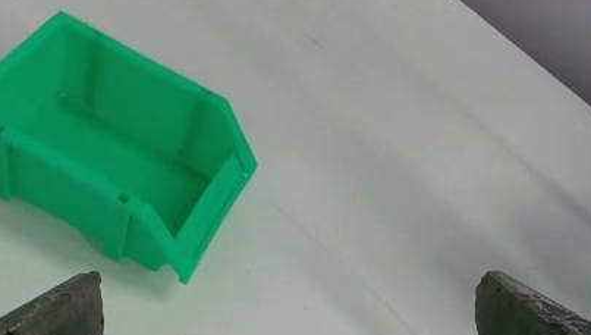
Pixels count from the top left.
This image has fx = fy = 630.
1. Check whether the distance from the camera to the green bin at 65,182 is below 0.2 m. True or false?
false
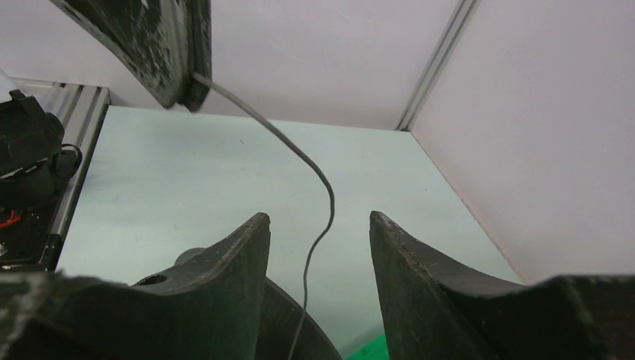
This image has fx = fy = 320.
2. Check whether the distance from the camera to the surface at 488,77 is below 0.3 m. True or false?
false
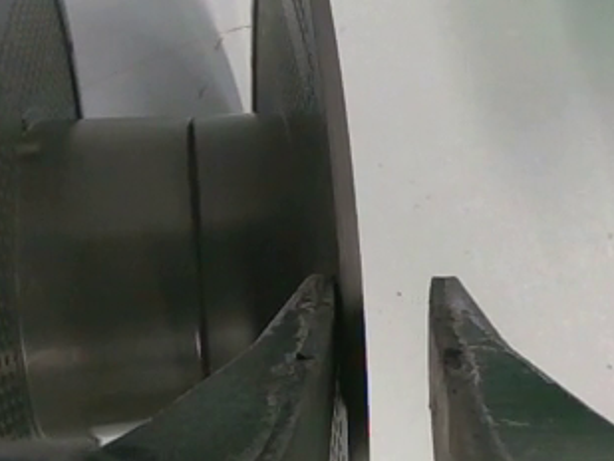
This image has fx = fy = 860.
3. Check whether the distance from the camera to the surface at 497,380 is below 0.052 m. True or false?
false
